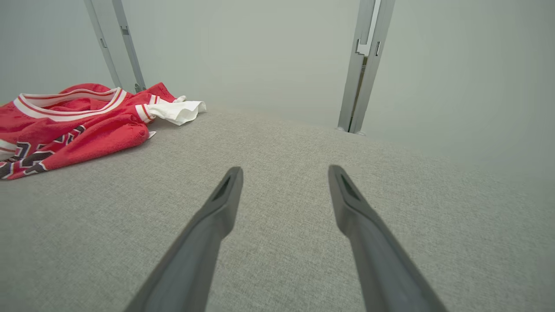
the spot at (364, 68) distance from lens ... 610 millimeters
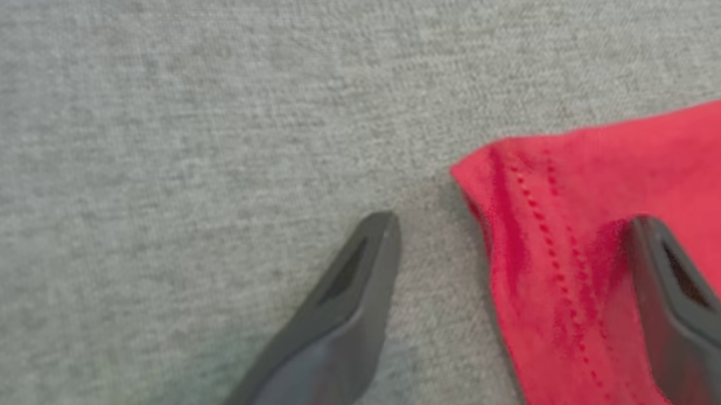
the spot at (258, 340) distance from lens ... 88 millimeters
